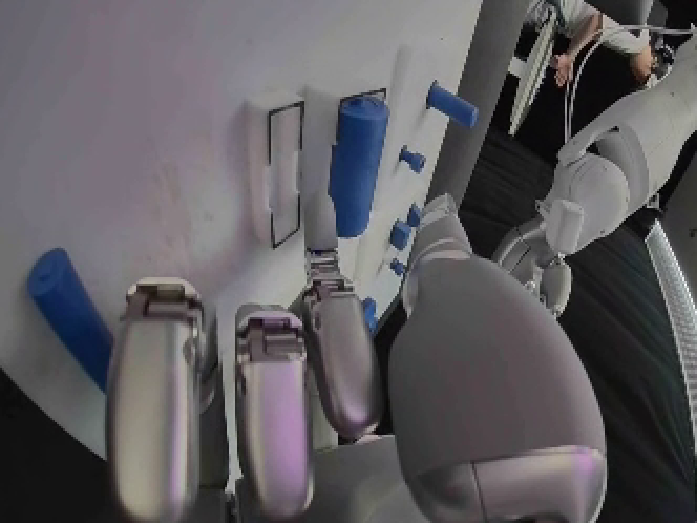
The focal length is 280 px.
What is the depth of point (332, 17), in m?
0.101
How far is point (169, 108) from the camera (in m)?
0.066
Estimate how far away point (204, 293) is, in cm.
11.2
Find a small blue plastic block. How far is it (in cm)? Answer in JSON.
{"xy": [357, 164], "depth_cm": 12.6}
